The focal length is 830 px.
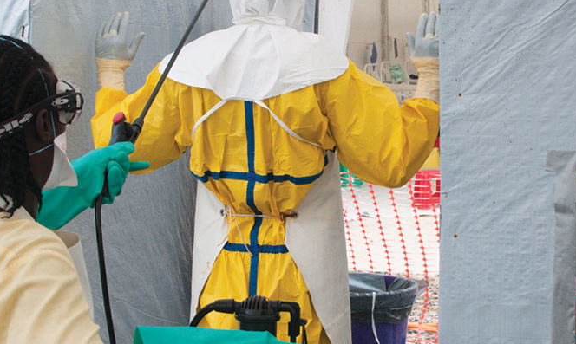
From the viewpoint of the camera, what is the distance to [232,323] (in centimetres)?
252

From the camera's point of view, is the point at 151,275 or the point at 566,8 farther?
the point at 151,275

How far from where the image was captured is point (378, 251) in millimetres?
8698

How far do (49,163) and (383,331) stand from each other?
7.48 ft

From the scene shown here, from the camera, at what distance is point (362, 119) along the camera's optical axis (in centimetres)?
248

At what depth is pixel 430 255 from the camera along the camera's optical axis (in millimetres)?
8555

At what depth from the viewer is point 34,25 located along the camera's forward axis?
8.35 feet

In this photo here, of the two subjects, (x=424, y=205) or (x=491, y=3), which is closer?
(x=491, y=3)

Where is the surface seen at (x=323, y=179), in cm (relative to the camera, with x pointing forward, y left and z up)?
(268, -11, -3)

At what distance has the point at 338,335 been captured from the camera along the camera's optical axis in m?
2.60

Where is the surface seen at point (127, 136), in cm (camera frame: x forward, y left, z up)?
(214, 41, 9)

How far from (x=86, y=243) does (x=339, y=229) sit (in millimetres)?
845

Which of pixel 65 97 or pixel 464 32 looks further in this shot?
pixel 464 32

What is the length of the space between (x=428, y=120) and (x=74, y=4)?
120 centimetres

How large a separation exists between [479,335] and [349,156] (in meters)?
0.66

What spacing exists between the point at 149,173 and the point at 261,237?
75cm

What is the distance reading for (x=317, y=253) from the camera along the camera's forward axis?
2.60 meters

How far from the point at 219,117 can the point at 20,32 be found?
0.66 metres

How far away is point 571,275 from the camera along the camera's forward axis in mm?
2218

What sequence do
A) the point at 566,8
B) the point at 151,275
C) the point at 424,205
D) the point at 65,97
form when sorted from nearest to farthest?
the point at 65,97 → the point at 566,8 → the point at 151,275 → the point at 424,205

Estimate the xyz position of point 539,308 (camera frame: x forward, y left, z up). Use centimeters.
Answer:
(224, -69, -38)

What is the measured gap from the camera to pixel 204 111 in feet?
8.41

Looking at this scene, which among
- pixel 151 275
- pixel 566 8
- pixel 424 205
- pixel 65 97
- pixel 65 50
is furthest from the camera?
pixel 424 205
